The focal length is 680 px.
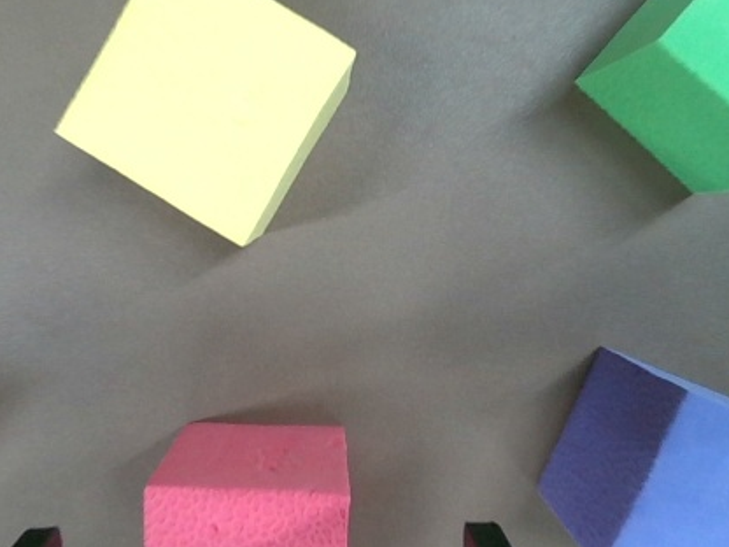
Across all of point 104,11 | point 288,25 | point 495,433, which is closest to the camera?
point 288,25

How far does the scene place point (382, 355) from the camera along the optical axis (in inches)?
9.94

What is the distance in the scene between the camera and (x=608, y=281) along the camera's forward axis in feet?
0.835

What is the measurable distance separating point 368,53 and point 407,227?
6.3cm

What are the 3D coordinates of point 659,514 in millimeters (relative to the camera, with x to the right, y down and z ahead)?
(85, 70, 201)

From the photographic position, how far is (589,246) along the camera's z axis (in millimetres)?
253

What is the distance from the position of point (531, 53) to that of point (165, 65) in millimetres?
131

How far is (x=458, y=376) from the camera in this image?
0.836ft

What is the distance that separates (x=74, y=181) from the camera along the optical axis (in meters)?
0.239

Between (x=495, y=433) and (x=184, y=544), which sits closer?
(x=184, y=544)

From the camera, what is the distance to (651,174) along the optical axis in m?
0.251

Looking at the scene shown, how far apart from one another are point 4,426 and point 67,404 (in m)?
0.027

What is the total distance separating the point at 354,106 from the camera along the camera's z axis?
243 millimetres

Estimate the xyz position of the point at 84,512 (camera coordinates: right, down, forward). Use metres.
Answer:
(-0.108, 0.093, 0.251)

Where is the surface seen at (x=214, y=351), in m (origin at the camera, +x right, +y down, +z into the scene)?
(-0.056, 0.029, 0.248)

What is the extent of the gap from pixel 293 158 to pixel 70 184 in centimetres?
10.2

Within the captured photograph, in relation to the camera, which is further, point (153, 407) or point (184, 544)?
point (153, 407)

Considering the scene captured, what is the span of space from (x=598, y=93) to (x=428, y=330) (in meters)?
0.100

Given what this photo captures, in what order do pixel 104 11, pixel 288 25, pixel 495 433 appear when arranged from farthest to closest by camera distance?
pixel 495 433 → pixel 104 11 → pixel 288 25

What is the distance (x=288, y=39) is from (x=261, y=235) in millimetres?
84

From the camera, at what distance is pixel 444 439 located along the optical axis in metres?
0.257

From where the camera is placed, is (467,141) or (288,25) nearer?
(288,25)

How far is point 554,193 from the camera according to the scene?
250 mm
